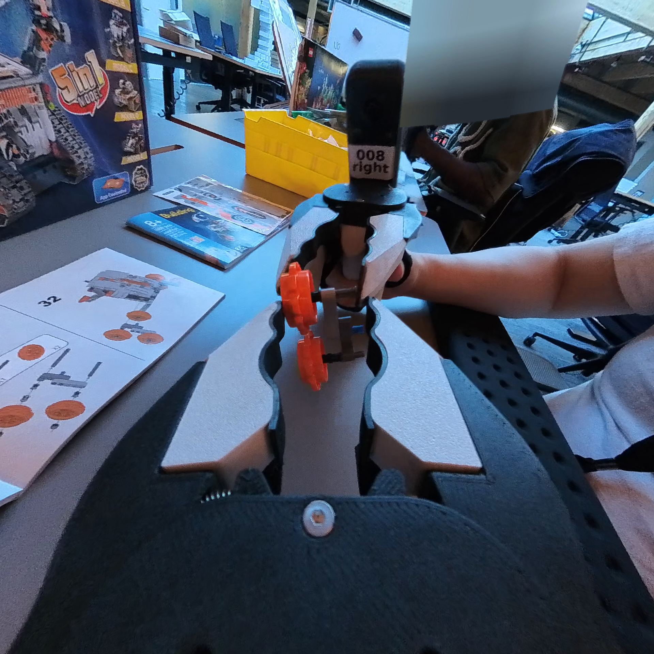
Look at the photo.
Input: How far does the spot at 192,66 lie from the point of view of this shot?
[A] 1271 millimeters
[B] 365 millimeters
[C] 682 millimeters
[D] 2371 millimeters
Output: D
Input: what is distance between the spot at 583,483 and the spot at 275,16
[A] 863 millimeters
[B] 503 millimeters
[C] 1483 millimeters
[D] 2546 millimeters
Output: C
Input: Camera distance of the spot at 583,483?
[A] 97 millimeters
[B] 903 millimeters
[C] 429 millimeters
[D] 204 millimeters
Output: D
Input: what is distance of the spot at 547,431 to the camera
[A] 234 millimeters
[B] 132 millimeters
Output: A
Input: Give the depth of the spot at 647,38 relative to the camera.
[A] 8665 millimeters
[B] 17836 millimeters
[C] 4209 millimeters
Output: C
